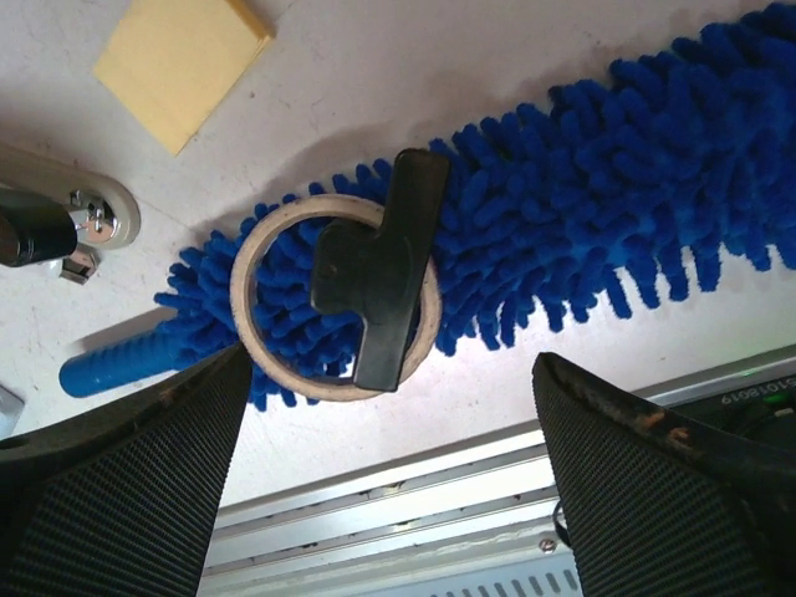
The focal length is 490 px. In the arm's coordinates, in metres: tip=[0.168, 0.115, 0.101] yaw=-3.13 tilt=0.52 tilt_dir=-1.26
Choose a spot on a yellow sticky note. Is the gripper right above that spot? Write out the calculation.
Yellow sticky note: pixel (175, 55)
Spot straight below the gripper: (414, 301)
Error right in the picture ≈ -0.113 m
Error up in the picture ≈ 0.092 m
Picture right, in the arm's axes = (cos(yaw), sin(yaw)) = (cos(-3.13), sin(-3.13)) = (-1.000, -0.012)
Picture up, in the arm's axes = (-sin(yaw), cos(yaw)) = (0.012, -1.000)
Move = error right × picture right + error up × picture up = -0.113 × (-1.000, -0.012) + 0.092 × (0.012, -1.000) = (0.114, -0.091) m
New position = tip + move = (0.168, 0.115) + (0.114, -0.091) = (0.282, 0.024) m
Distance to move = √(0.114² + (-0.091)²) = 0.146 m
Lined up (within 0.02 m)? 0.146 ≥ 0.02, so no
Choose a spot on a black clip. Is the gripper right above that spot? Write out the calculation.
Black clip: pixel (368, 270)
Spot straight below the gripper: (414, 301)
Error right in the picture ≈ -0.018 m
Error up in the picture ≈ 0.012 m
Picture right, in the arm's axes = (cos(yaw), sin(yaw)) = (cos(-3.13), sin(-3.13)) = (-1.000, -0.012)
Picture up, in the arm's axes = (-sin(yaw), cos(yaw)) = (0.012, -1.000)
Move = error right × picture right + error up × picture up = -0.018 × (-1.000, -0.012) + 0.012 × (0.012, -1.000) = (0.018, -0.012) m
New position = tip + move = (0.168, 0.115) + (0.018, -0.012) = (0.186, 0.103) m
Distance to move = √(0.018² + (-0.012)²) = 0.022 m
Lined up (within 0.02 m)? 0.022 ≥ 0.02, so no
